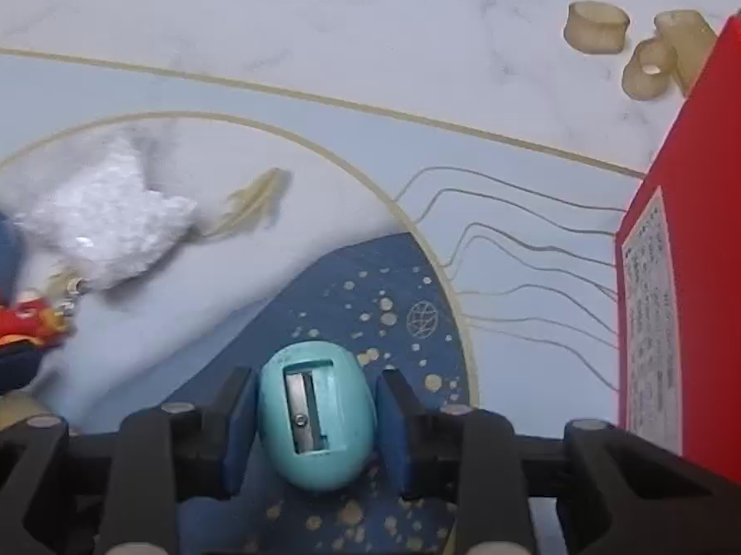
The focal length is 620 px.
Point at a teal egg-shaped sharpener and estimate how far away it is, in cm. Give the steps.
Location: (316, 404)
Edge pixels: (316, 341), (316, 492)
Size in pixels = 492 - 341 = 151 px
True size: about 3.4 cm
Distance = focal length * true size / size in pixels = 620 * 3.4 / 151 = 14.0 cm
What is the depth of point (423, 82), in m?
0.262
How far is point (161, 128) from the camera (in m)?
0.257
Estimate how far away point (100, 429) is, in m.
0.190
